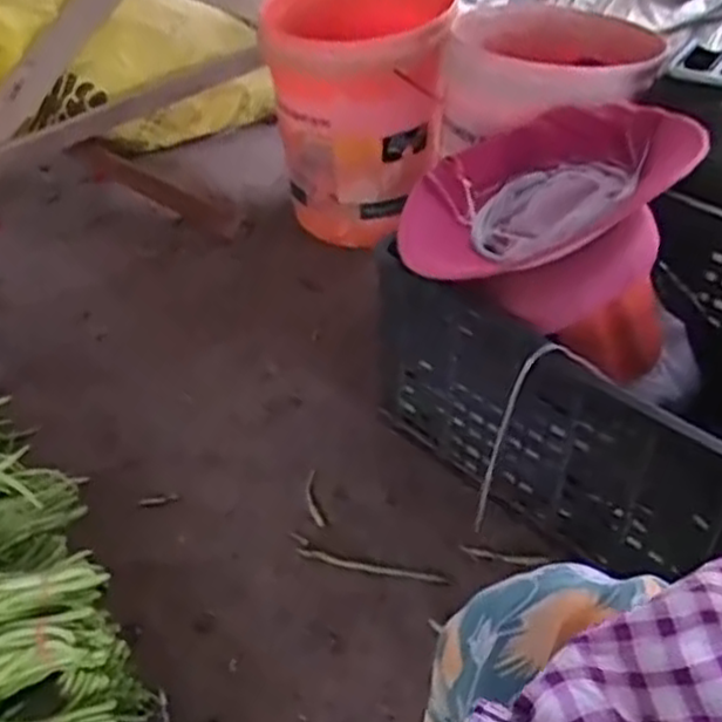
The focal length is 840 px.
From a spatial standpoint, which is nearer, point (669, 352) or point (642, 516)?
point (642, 516)

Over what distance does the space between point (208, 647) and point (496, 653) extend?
0.563 metres

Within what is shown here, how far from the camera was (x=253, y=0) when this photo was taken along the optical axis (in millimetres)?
1551

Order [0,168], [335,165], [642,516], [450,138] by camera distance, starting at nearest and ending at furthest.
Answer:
1. [642,516]
2. [450,138]
3. [335,165]
4. [0,168]

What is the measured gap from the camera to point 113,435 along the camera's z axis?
3.698ft

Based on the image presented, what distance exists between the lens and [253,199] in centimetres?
151.6

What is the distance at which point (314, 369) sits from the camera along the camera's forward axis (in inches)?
48.94

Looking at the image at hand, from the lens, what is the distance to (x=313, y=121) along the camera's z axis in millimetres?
1316

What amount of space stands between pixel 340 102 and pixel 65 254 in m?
0.551

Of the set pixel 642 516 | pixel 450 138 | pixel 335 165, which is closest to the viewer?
pixel 642 516

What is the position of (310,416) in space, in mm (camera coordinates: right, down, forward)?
(-71, 77, 1152)

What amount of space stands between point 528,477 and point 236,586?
355 millimetres

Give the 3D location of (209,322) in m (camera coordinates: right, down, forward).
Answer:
(-0.238, -0.059, 1.302)

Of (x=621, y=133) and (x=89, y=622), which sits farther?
(x=621, y=133)

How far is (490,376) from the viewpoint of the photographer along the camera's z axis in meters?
0.936

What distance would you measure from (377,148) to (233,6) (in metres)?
0.485

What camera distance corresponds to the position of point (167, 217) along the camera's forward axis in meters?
1.585

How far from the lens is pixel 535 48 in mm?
1452

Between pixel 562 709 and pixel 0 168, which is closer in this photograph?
pixel 562 709

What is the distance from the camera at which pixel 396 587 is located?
36.71 inches

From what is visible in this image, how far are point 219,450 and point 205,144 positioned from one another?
2.754ft

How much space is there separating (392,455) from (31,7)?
0.894 metres

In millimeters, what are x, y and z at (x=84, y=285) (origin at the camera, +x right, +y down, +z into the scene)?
(-457, -125, 1366)
